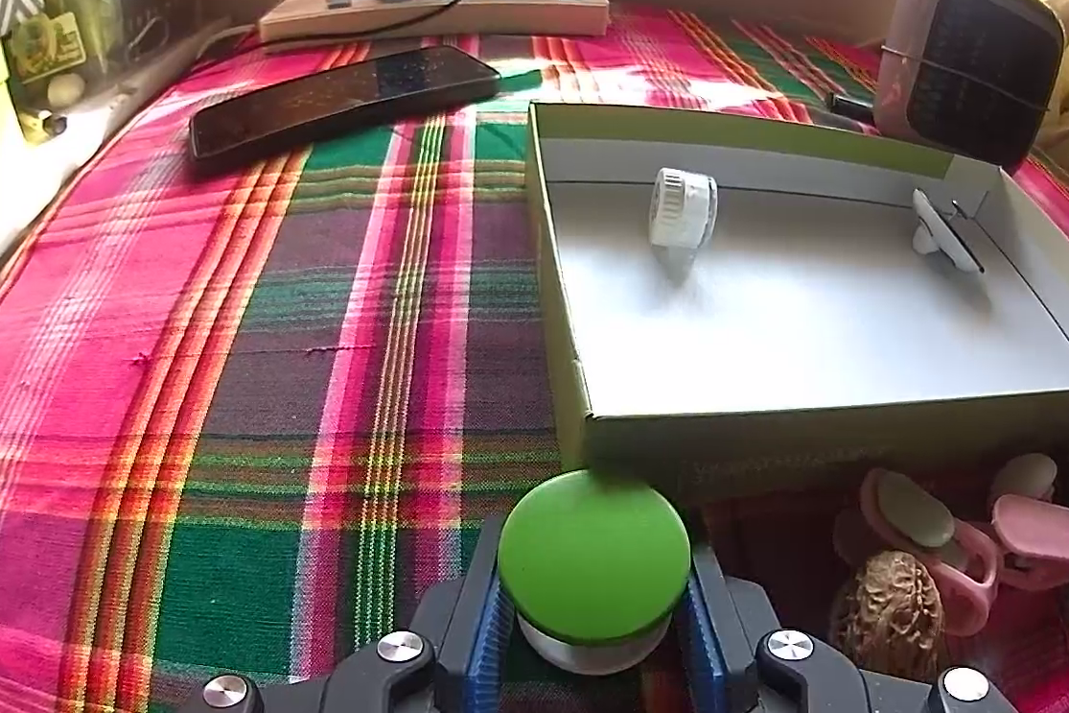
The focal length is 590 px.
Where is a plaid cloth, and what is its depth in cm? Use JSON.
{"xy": [231, 416], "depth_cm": 14.3}
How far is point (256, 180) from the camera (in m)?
0.216
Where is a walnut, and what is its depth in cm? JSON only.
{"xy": [886, 611], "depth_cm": 10.0}
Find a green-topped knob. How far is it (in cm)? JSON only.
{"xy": [592, 551], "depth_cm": 10.0}
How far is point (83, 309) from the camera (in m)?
0.161
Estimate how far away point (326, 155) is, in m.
0.230
